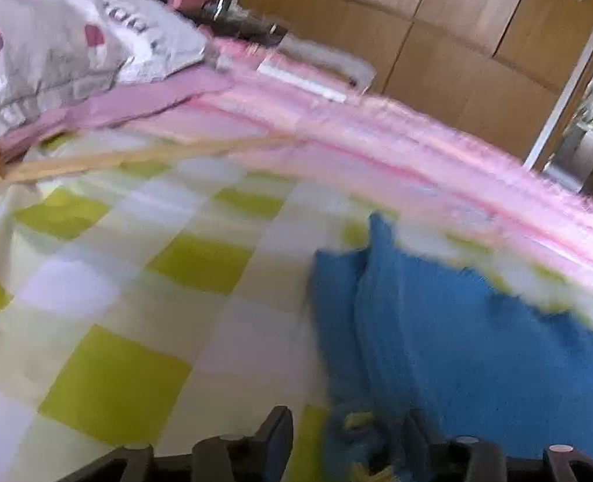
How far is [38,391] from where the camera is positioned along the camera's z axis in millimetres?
159

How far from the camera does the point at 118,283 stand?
9.15 inches

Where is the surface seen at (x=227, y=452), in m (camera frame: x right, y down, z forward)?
(-0.016, 0.046, 0.087)

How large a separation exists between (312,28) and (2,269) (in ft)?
6.87

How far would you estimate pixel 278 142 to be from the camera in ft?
1.89

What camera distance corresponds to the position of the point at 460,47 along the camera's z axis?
188.1cm

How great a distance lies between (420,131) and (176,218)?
725 mm

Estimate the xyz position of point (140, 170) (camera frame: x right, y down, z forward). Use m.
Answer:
(-0.139, -0.066, 0.369)

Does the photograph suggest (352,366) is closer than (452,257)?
Yes

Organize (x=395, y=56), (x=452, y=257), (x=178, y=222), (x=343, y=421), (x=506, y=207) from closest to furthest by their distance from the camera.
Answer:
(x=343, y=421), (x=178, y=222), (x=452, y=257), (x=506, y=207), (x=395, y=56)

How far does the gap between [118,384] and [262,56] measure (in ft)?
3.38

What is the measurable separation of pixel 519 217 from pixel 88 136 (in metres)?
0.60

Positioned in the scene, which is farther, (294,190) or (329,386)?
(294,190)

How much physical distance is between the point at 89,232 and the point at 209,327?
0.379 ft

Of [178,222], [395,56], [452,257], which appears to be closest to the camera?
[178,222]

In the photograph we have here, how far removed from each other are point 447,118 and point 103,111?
1.94m

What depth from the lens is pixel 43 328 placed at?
18.9cm

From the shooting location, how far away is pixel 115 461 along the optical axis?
0.265 ft

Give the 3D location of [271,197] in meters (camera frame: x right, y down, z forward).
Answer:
(-0.023, -0.040, 0.394)

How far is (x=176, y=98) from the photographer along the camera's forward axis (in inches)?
22.84

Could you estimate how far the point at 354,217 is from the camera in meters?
0.40

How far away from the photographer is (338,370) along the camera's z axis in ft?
0.70

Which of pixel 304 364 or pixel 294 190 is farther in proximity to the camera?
pixel 294 190
